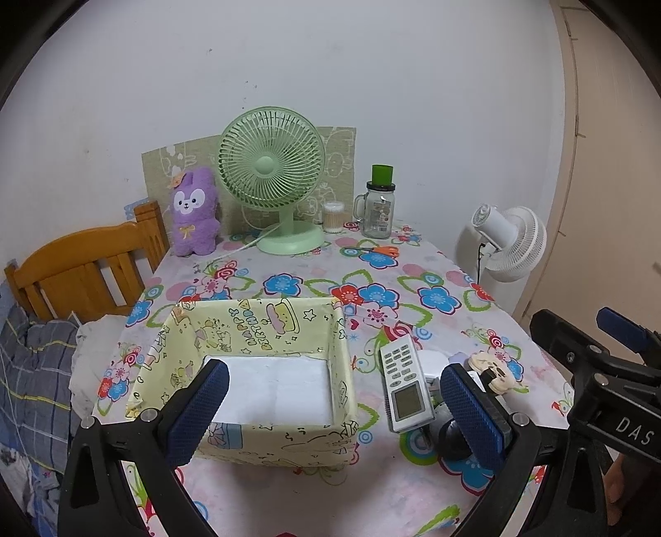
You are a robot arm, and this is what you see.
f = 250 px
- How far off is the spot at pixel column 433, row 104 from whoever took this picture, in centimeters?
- 58.2 centimeters
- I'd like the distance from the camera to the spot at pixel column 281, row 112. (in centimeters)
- 36.9 centimeters
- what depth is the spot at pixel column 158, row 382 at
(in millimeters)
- 198 millimeters
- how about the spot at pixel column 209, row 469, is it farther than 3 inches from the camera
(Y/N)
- Y
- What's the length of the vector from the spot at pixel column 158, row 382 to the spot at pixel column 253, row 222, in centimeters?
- 56.5 centimeters
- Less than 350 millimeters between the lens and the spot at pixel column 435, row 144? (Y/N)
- N
